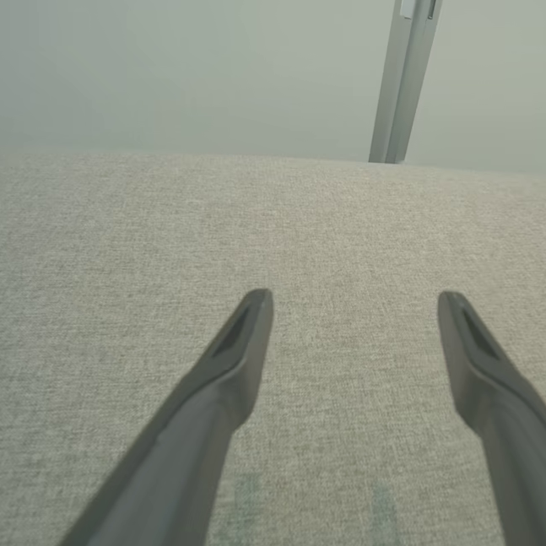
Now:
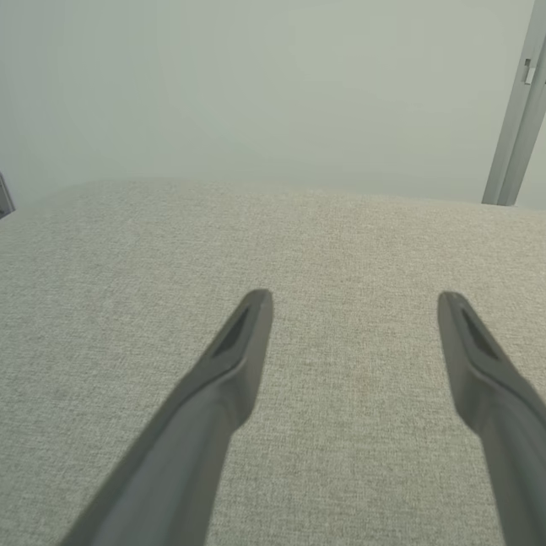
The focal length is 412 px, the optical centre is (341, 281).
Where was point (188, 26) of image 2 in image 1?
out of view
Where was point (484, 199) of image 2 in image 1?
[372, 153]
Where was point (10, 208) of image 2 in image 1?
out of view
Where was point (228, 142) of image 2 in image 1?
[45, 93]
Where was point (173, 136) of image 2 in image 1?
out of view
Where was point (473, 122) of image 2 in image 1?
[351, 64]
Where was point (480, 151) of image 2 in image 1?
[362, 99]
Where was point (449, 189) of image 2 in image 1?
[332, 144]
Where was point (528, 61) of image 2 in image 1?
out of view
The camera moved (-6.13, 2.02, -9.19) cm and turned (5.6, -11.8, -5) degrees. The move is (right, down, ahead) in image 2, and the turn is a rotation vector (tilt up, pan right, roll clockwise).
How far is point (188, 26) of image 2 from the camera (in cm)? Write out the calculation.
Same point in image 1: out of view, so can't triangulate
Depth ≈ 65.9 cm
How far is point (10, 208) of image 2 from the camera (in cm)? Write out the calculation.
Same point in image 1: out of view, so can't triangulate
Depth ≈ 83.5 cm
